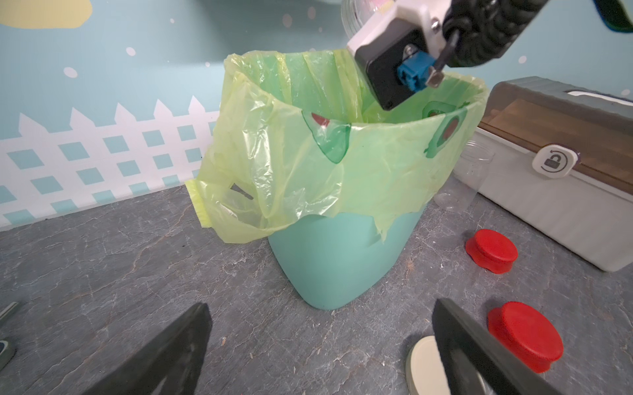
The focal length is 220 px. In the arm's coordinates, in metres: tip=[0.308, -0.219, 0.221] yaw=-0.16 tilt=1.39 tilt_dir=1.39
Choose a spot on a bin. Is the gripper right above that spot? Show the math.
Bin: at (328, 260)
Going straight down, the gripper lands: below the image
Offset right in the image ~ 0.015 m
Offset up in the image ~ 0.085 m
Image right, in the arm's axes = (cos(yaw), sin(yaw)) = (cos(-0.16), sin(-0.16)) = (0.987, -0.159)
Image up, in the arm's axes = (-sin(yaw), cos(yaw)) = (0.159, 0.987)
Move = offset right * image right + offset up * image up = 0.015 * (0.987, -0.159) + 0.085 * (0.159, 0.987) = (0.028, 0.082) m
Goal = tip + move = (0.308, -0.219) + (0.028, 0.082) = (0.336, -0.137) m
Length of the move = sqrt(0.028**2 + 0.082**2) = 0.087 m
Lined up (within 0.02 m)? 0.087 >= 0.02, so no
